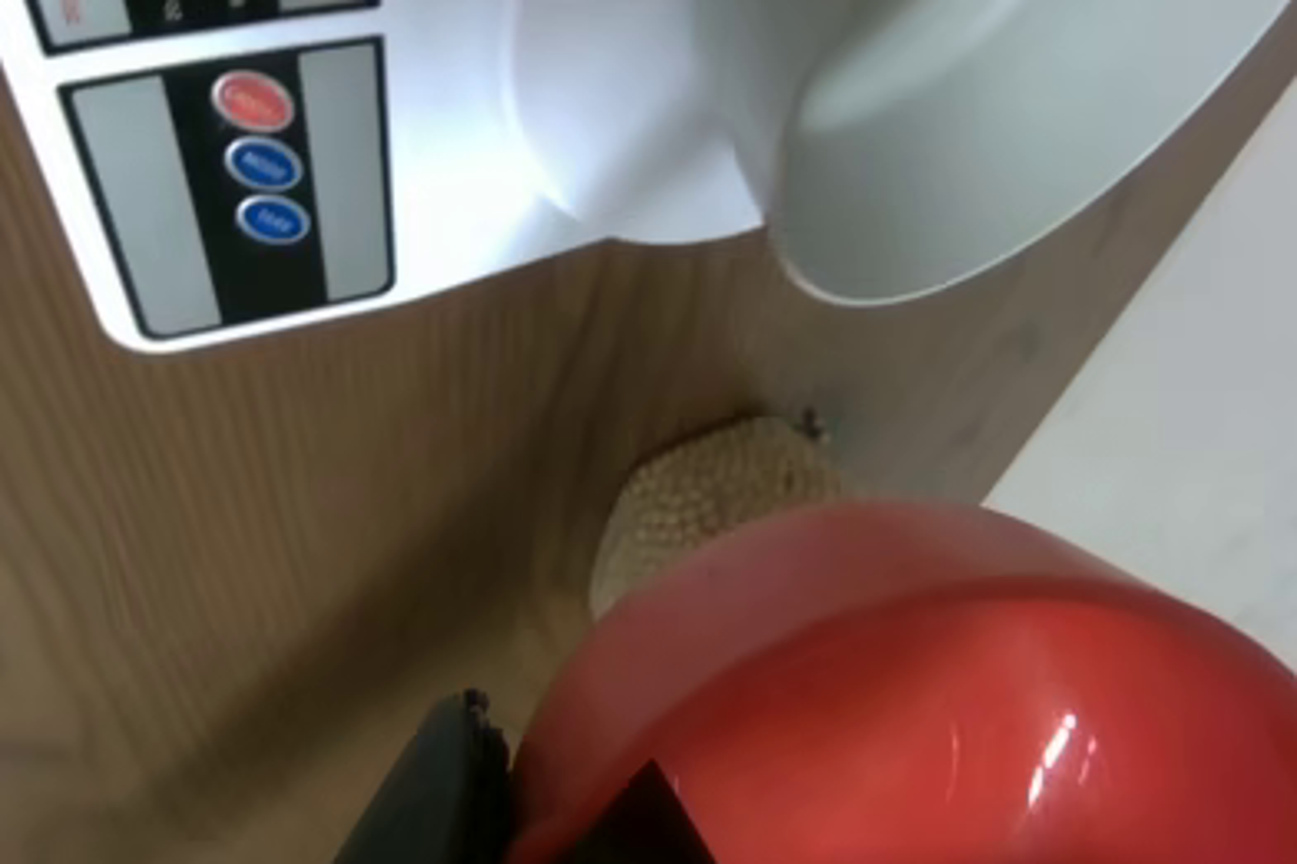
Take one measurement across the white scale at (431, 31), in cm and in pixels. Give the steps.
True span ≈ 22.5 cm
Opposite edges: (4, 66), (1232, 66)
Span in the image = 1232 - 4 = 1228 px
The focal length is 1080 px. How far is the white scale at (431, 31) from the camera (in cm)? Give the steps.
Distance from the camera = focal length × true span / span in the image = 1080 × 22.5 / 1228 = 19.8 cm
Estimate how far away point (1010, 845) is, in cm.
10.5
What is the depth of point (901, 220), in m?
0.227
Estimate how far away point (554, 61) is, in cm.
19.5
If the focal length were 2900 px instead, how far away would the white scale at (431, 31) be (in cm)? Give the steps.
Distance from the camera = focal length × true span / span in the image = 2900 × 22.5 / 1228 = 53.1 cm
